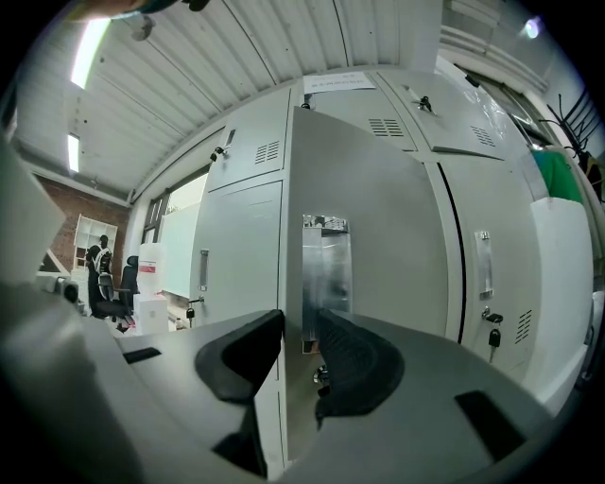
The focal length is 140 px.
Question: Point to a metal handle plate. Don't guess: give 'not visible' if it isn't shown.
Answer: (326, 274)

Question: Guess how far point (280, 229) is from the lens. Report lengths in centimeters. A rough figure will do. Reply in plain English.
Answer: The distance between the lens and point (280, 229) is 28 cm.

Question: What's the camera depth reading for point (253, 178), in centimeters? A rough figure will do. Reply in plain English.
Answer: From where the picture was taken, point (253, 178) is about 33 cm away.

